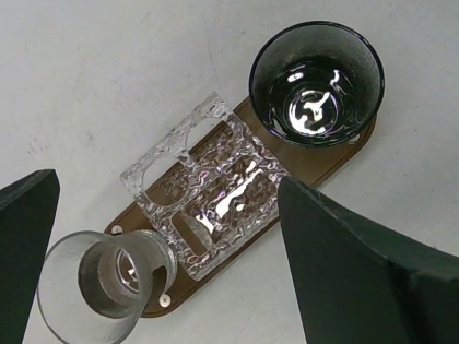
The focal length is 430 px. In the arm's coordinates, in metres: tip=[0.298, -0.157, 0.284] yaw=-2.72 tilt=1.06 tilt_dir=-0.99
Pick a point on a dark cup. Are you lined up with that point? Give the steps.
Dark cup: pixel (316, 80)
Where the gripper would land if it went straight down: (242, 193)
Gap right in the image ≈ 0.053 m
Gap up in the image ≈ 0.086 m
Image right, in the arm's axes = (cos(yaw), sin(yaw)) = (cos(-2.72), sin(-2.72)) = (-0.912, -0.409)
Image up, in the arm's axes = (-sin(yaw), cos(yaw)) = (0.409, -0.912)
Move = gap right × image right + gap up × image up = 0.053 × (-0.912, -0.409) + 0.086 × (0.409, -0.912) = (-0.013, -0.100) m
Target = tip + move = (0.298, -0.157) + (-0.013, -0.100) = (0.285, -0.257) m
Length of the move = √((-0.013)² + (-0.100)²) = 0.101 m
Lined up (within 0.02 m)? 0.101 ≥ 0.02, so no
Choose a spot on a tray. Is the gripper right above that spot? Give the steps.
Tray: pixel (346, 153)
Where the gripper would land if it went straight down: (242, 193)
Gap right in the image ≈ 0.076 m
Gap up in the image ≈ 0.035 m
Image right, in the arm's axes = (cos(yaw), sin(yaw)) = (cos(-2.72), sin(-2.72)) = (-0.912, -0.409)
Image up, in the arm's axes = (-sin(yaw), cos(yaw)) = (0.409, -0.912)
Move = gap right × image right + gap up × image up = 0.076 × (-0.912, -0.409) + 0.035 × (0.409, -0.912) = (-0.055, -0.063) m
Target = tip + move = (0.298, -0.157) + (-0.055, -0.063) = (0.243, -0.220) m
Length of the move = √((-0.055)² + (-0.063)²) = 0.084 m
Lined up (within 0.02 m)? 0.084 ≥ 0.02, so no
